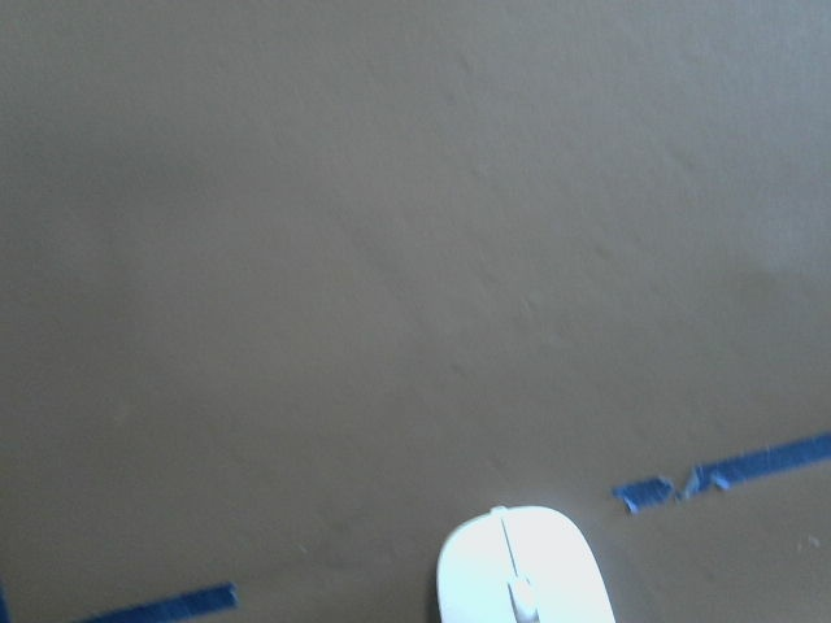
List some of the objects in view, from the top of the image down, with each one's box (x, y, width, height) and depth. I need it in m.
- blue tape strip: [678, 434, 153, 66]; 0.221 m
- blue tape strip: [612, 476, 63, 38]; 0.222 m
- white computer mouse: [436, 506, 178, 117]; 0.204 m

